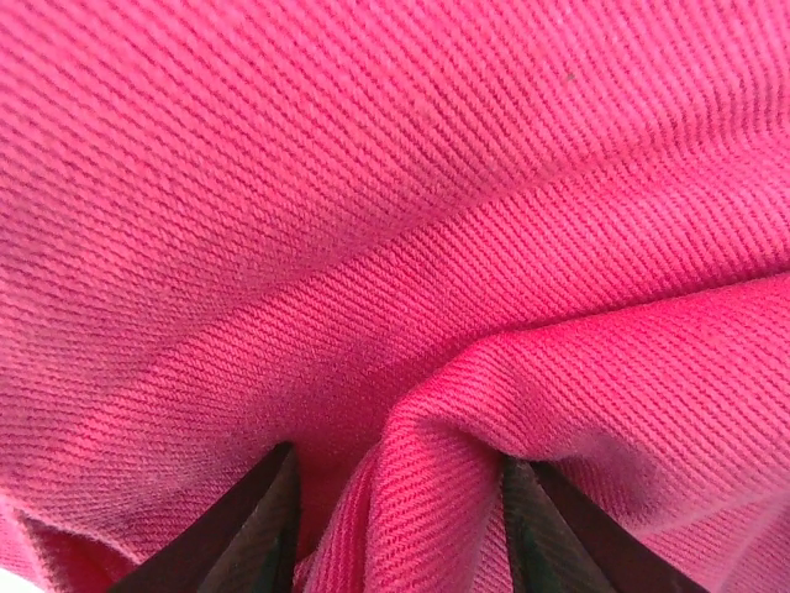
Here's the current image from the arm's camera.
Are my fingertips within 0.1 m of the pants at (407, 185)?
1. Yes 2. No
1
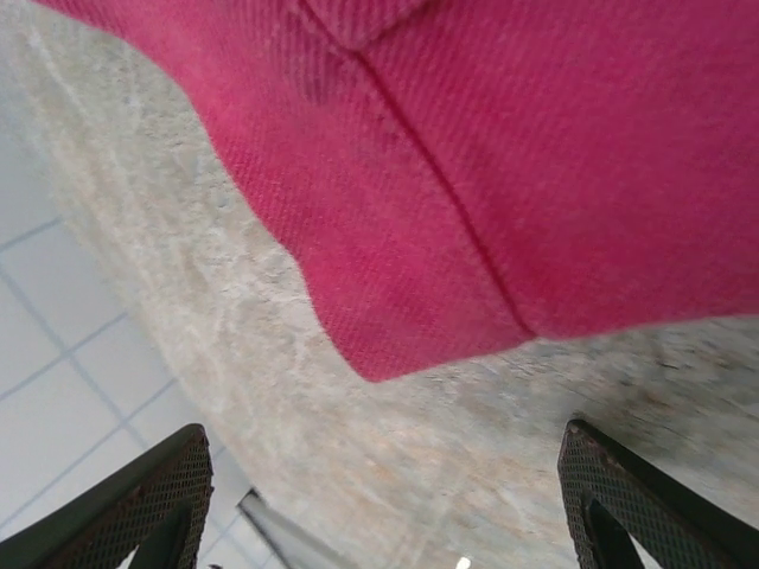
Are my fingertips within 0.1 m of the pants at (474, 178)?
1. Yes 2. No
1
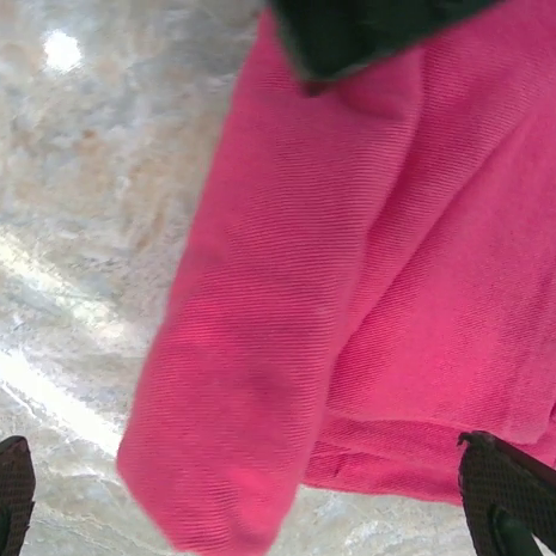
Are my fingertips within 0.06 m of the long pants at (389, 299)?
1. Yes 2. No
2
